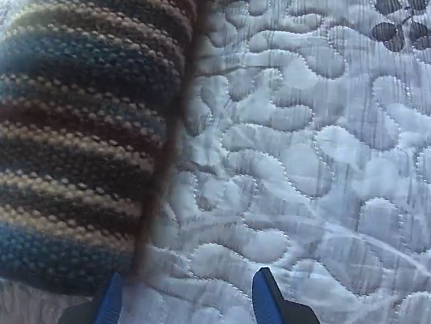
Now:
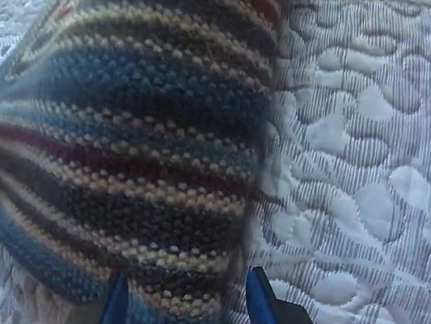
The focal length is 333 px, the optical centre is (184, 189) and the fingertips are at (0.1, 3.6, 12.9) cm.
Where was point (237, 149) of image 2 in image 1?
[150, 115]
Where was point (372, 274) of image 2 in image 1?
[301, 229]
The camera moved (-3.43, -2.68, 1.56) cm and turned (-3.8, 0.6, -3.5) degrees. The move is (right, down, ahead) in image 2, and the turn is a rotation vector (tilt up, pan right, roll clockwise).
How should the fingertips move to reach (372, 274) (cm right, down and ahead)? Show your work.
In image 1: (301, 229)
Lens distortion: too large to triangulate
Depth by eye: about 13.1 cm
Right of the camera: about 8.6 cm
Down from the camera: about 3.9 cm
From the fingertips = (right, down, depth) - fingertips = (8.6, 3.9, 13.1) - (0.1, 3.6, 12.9) = (8.5, 0.3, 0.2) cm
Between the fingers? no
